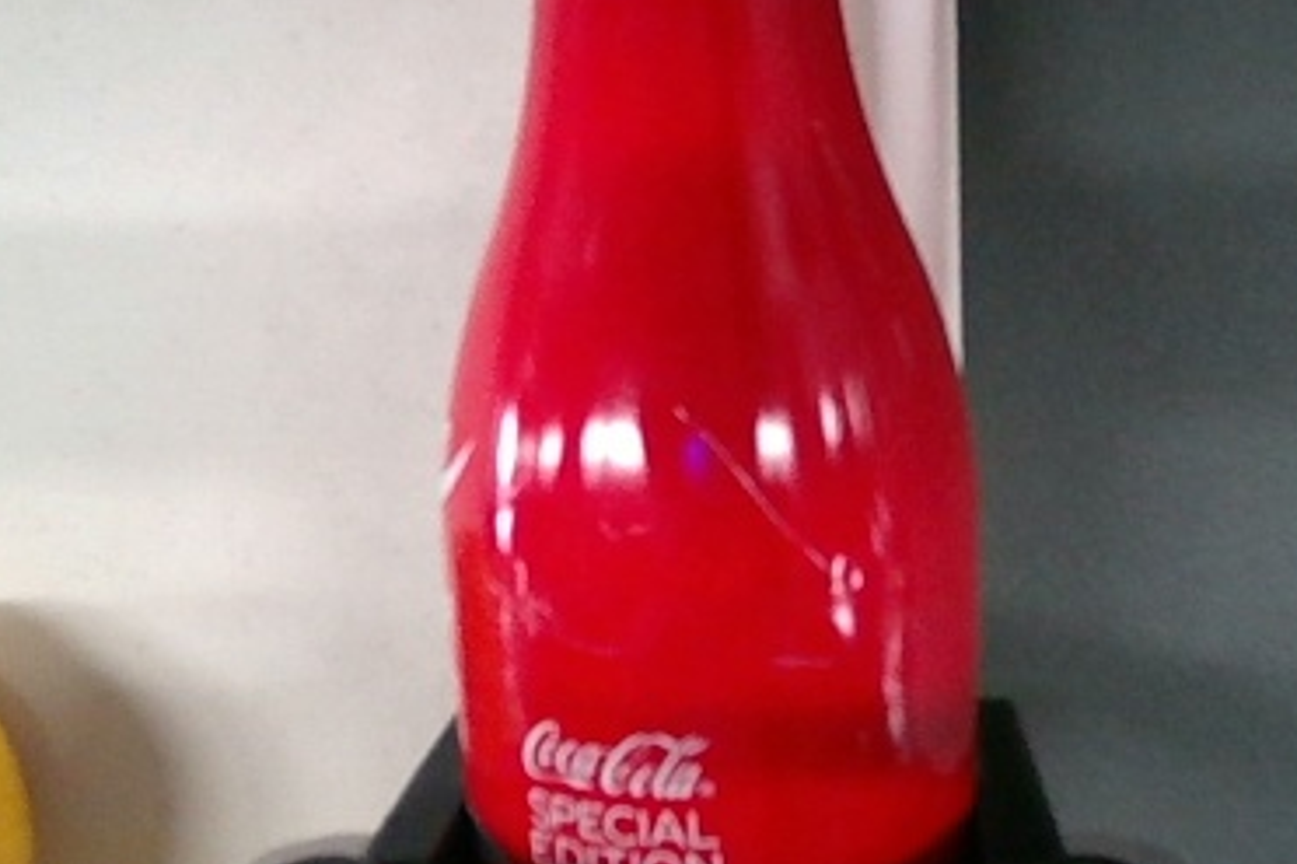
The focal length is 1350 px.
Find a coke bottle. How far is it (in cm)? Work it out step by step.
Position in the image: (707, 491)
Endpoints: (459, 370), (948, 356)
Size in pixels = √((948 − 459)² + (370 − 356)²) = 489 px
Physical size ≈ 4.2 cm
Distance from the camera = focal length × physical size ÷ size in pixels = 1350 × 4.2 ÷ 489 = 11.6 cm
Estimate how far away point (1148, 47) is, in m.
0.17
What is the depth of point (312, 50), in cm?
17.3
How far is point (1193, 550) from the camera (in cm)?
17.9
